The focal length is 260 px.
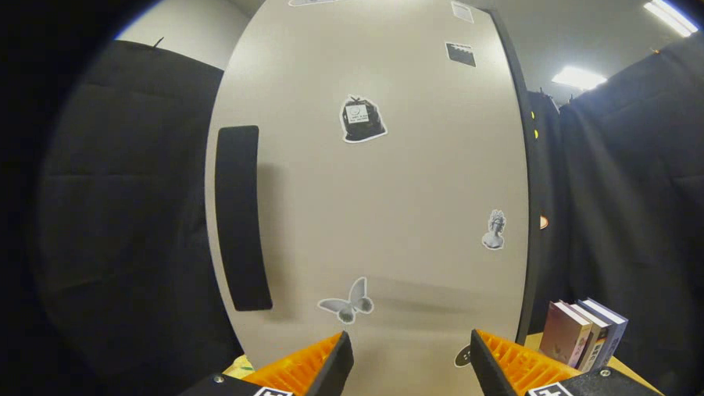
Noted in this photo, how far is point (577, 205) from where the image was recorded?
2.969ft

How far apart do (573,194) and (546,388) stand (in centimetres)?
139.5

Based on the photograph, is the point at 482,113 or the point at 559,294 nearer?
the point at 482,113

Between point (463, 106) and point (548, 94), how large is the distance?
69.32 inches

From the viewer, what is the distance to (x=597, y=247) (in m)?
0.711

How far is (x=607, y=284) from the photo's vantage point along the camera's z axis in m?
0.583

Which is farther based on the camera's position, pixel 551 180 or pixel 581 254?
pixel 551 180

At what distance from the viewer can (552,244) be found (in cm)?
93.2

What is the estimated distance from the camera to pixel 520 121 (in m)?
0.263

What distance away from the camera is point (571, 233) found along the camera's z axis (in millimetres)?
906

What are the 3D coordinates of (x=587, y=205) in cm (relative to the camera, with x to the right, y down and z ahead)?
(109.4, 0.1, 83.5)

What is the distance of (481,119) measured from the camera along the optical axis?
0.805ft

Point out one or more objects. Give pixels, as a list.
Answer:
- pale grey cabinet door (408,194)

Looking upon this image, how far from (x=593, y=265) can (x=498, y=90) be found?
3.550 feet

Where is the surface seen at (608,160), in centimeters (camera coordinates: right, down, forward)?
(112.6, -26.0, 71.5)

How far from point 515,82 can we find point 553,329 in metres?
0.621

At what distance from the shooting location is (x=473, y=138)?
9.49 inches

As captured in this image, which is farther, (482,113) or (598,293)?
(598,293)
